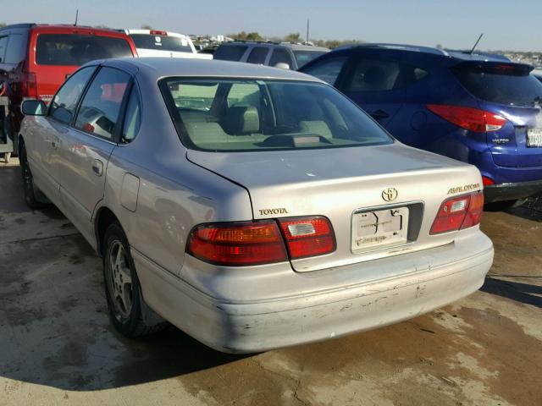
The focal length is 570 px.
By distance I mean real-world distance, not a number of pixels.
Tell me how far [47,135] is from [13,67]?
11.7 ft

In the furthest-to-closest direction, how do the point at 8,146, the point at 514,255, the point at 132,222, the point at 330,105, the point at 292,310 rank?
the point at 8,146 → the point at 514,255 → the point at 330,105 → the point at 132,222 → the point at 292,310

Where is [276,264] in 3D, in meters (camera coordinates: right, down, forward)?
(0.02, 0.26, 2.40)

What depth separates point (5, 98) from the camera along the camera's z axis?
693 centimetres

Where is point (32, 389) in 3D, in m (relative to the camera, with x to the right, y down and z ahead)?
(-1.16, 0.91, 2.77)

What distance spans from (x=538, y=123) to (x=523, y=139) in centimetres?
26

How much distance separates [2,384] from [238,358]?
3.88 ft

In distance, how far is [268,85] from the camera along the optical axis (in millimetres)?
3629

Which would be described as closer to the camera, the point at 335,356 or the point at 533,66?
the point at 335,356

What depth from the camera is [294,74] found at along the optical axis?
392 cm

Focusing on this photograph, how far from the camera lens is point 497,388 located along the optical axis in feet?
9.67

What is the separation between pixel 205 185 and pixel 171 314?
0.63 m

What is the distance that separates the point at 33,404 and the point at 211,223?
4.11 feet

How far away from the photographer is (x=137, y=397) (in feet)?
8.99

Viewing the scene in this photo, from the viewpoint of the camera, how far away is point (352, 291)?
8.18ft

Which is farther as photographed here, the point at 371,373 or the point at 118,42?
the point at 118,42

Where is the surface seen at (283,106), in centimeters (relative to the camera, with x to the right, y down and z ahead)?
(8, -60, 356)

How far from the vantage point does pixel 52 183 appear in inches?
177

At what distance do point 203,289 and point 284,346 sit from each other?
43cm

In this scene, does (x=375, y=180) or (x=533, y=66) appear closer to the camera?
(x=375, y=180)

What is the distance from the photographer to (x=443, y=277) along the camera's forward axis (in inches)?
110

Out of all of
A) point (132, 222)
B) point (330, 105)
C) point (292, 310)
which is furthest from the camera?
point (330, 105)

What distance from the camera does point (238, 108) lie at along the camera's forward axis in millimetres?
3438
